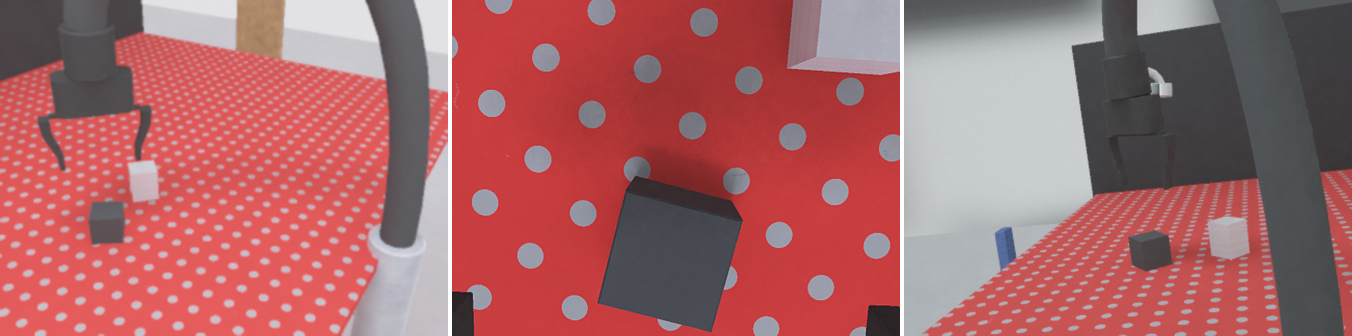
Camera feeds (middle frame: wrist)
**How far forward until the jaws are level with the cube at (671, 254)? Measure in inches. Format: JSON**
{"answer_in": 3.3}

